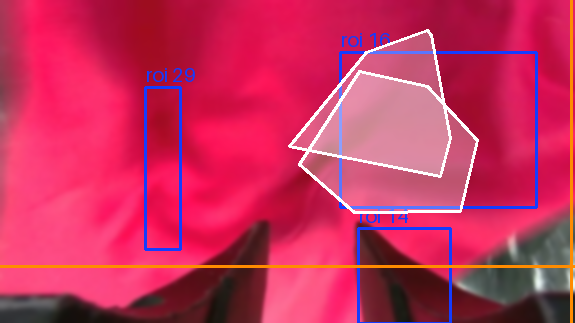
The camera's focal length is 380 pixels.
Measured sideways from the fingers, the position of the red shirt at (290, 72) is 0.006 meters left.
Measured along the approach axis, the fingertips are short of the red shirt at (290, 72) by 0.037 meters.
